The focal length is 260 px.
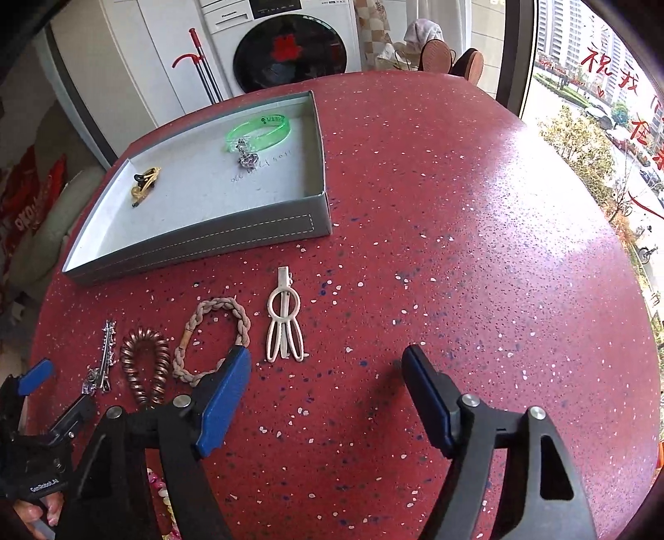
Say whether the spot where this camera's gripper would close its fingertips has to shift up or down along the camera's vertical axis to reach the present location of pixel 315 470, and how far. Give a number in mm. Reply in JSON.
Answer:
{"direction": "down", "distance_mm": 57}

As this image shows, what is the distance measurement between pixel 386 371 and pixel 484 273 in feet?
0.29

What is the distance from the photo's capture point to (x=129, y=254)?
159 millimetres

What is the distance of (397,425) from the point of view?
109 millimetres

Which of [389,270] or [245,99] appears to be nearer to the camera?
[389,270]

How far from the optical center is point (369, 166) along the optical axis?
203mm

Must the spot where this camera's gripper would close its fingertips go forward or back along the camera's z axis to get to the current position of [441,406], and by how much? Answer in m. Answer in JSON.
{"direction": "back", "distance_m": 0.060}

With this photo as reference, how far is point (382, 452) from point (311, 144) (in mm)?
253

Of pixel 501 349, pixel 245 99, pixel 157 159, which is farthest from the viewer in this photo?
pixel 245 99

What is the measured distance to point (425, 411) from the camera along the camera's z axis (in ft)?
0.27

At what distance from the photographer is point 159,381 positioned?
121mm

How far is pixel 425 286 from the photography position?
0.468ft

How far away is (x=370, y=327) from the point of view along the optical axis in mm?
136

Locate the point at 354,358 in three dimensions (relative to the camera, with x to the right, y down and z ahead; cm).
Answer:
(1.5, 3.9, 12.9)

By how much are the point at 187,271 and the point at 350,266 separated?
12.2 cm

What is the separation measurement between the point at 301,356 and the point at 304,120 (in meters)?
0.26

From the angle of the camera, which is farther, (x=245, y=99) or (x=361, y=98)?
(x=245, y=99)

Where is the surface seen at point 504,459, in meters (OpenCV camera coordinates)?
(0.096, 0.094, 0.086)

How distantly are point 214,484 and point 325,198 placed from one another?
17.8 cm

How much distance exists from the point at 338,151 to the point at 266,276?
0.474ft

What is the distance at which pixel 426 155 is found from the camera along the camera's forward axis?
204 mm

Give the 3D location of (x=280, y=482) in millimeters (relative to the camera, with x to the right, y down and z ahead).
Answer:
(-23, 102, 101)

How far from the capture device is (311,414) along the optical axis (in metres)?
0.12

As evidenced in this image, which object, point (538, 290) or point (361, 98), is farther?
point (361, 98)

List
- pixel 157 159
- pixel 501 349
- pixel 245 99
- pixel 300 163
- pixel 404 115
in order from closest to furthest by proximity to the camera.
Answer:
pixel 501 349, pixel 300 163, pixel 404 115, pixel 157 159, pixel 245 99

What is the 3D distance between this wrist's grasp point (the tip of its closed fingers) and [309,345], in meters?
0.01

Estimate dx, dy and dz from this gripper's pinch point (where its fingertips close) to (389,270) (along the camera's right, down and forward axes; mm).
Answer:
(38, -44, 22)
